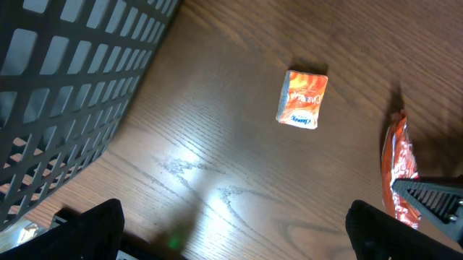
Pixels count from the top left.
**Question:** What's the grasp width for the orange packet seen at (304, 85)?
(A) 5.5 cm
(B) 3.5 cm
**Answer:** A

**Question:** Tell me the distance between the camera and the orange packet seen at (304, 85).
(A) 31.4 cm
(B) 65.5 cm
**Answer:** A

